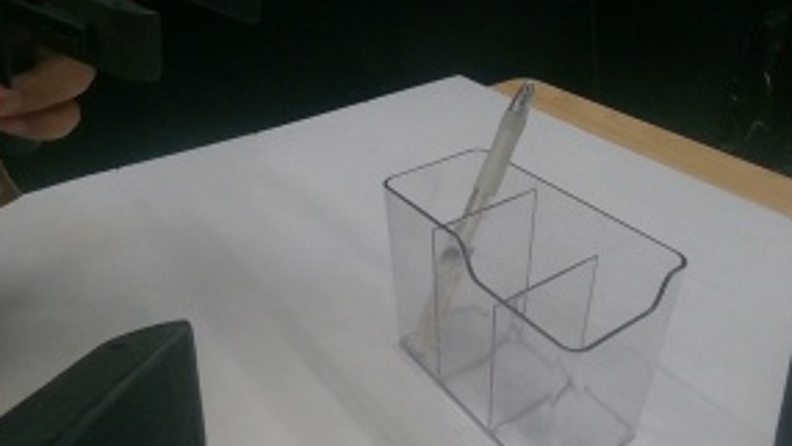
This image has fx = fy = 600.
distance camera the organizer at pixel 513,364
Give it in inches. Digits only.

9.5

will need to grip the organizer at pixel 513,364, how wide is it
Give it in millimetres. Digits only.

131

